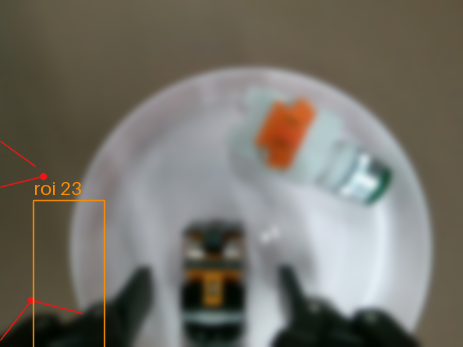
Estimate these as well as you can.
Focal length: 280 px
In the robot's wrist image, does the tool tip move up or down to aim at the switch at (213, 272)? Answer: It has to go up to point at the switch at (213, 272).
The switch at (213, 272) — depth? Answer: That's 5.0 inches.
